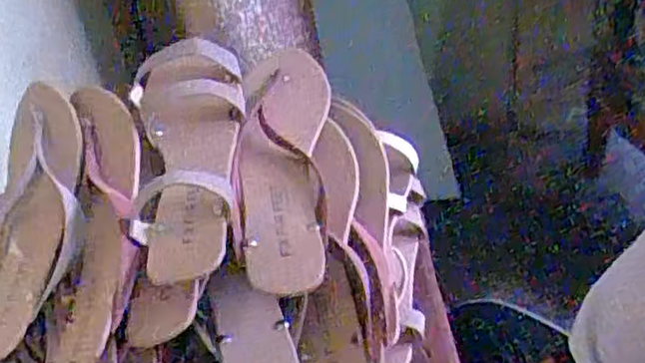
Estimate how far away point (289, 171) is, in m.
0.50
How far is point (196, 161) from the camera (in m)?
0.48
